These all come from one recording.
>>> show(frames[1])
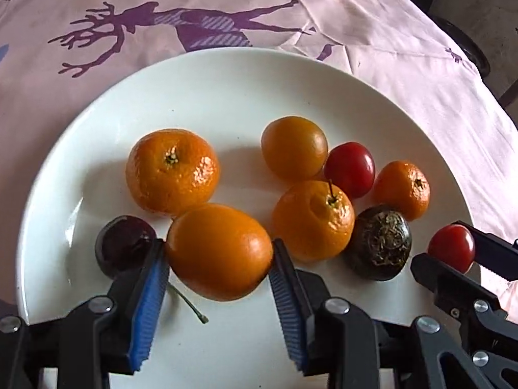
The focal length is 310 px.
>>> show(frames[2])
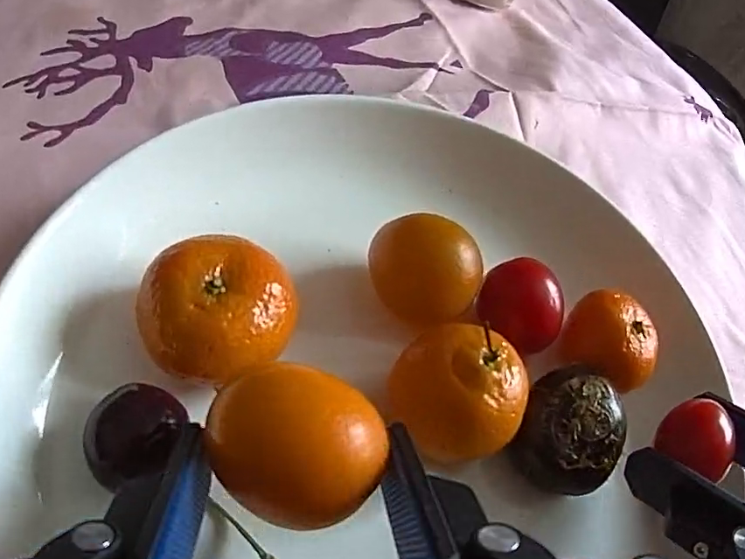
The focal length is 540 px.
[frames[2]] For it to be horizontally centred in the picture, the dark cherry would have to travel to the right.
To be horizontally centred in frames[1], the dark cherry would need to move right.
